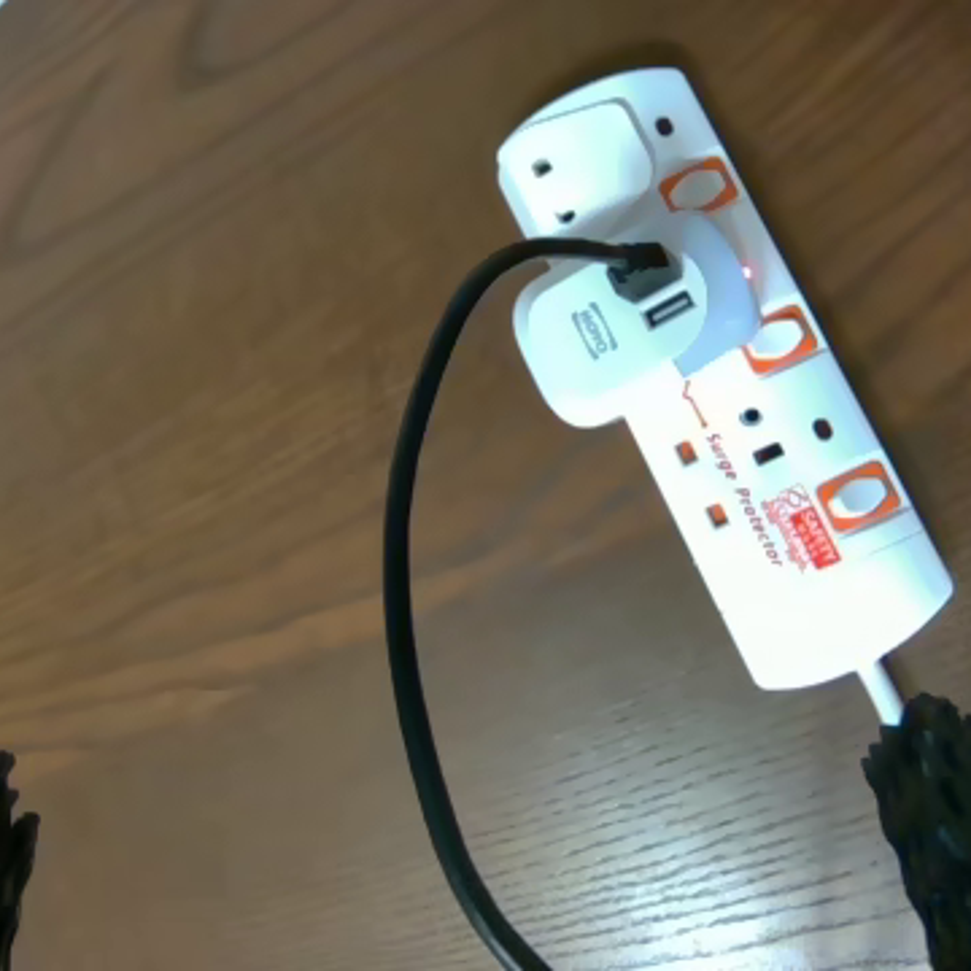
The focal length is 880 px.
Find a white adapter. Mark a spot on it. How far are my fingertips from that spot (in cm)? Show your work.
Where the fingertips would meet: pixel (413, 803), depth ≈ 9.5 cm
White adapter: pixel (697, 360), depth ≈ 25.2 cm
Ahead = object depth − fingertip depth = 25.2 − 9.5 = 15.7 cm
Right of the fingertips ≈ 8.1 cm
Down from the fingertips ≈ -7.0 cm
Distance = √(ahead² + right² + down²) = √(15.7² + 8.1² + (-7.0)²) = 19.0 cm
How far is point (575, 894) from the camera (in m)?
0.331
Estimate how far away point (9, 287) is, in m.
0.427
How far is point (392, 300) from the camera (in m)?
0.346
